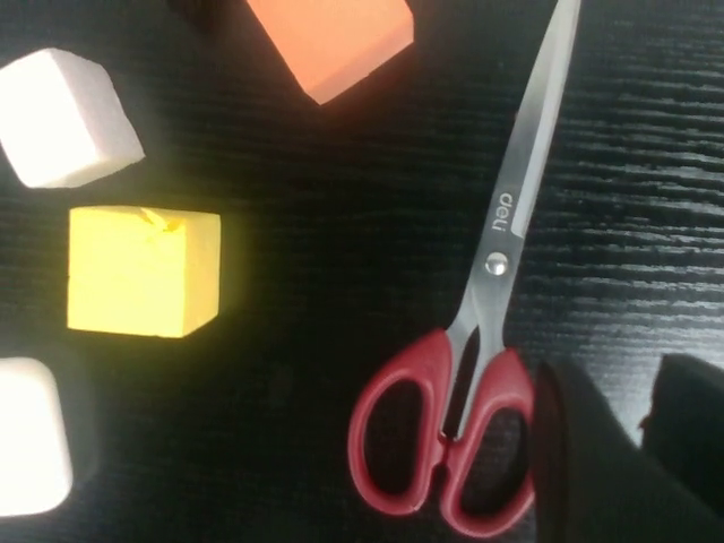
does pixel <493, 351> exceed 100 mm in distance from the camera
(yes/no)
yes
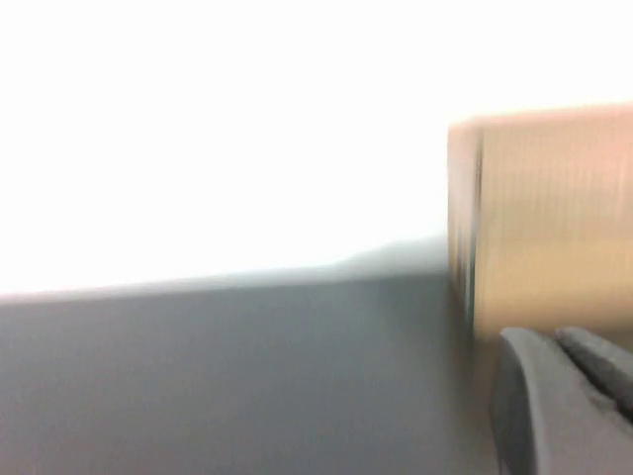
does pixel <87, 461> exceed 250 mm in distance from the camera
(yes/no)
yes
